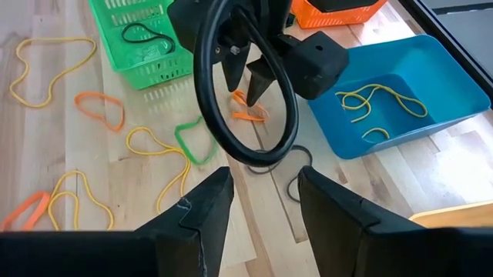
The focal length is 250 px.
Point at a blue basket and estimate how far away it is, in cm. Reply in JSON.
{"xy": [410, 65], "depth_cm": 36.5}
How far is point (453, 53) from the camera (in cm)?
40.9
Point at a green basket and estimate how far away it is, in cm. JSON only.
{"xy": [148, 66], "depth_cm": 29.4}
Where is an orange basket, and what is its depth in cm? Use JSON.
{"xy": [312, 19], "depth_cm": 39.6}
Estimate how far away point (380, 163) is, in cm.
31.5
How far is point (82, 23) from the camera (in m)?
0.377
